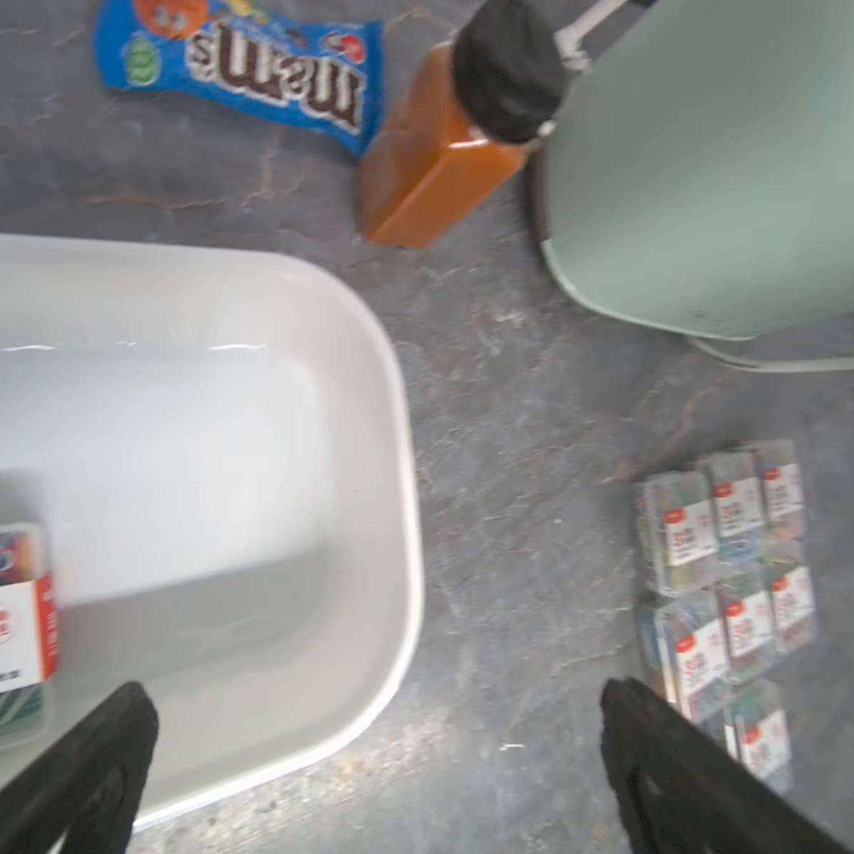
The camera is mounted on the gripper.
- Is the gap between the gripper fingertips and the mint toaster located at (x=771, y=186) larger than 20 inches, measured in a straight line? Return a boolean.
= false
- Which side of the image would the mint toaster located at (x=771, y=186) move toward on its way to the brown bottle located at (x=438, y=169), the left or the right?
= left
